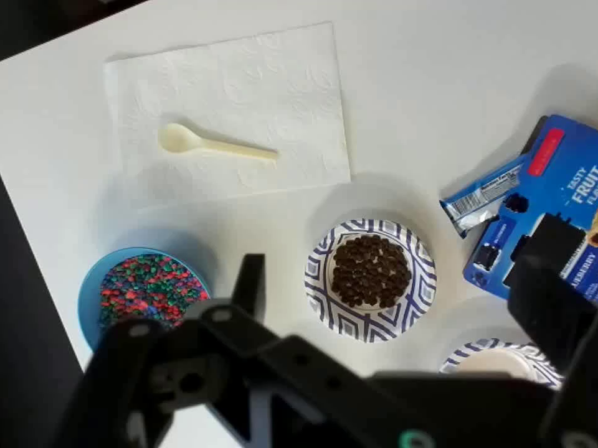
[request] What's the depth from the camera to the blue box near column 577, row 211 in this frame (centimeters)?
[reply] 48 centimeters.
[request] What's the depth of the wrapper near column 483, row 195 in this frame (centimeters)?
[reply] 51 centimeters.
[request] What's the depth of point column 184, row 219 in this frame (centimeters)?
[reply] 58 centimeters.
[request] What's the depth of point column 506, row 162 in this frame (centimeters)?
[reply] 51 centimeters.
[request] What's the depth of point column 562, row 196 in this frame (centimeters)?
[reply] 48 centimeters.
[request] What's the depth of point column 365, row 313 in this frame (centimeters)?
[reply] 56 centimeters.
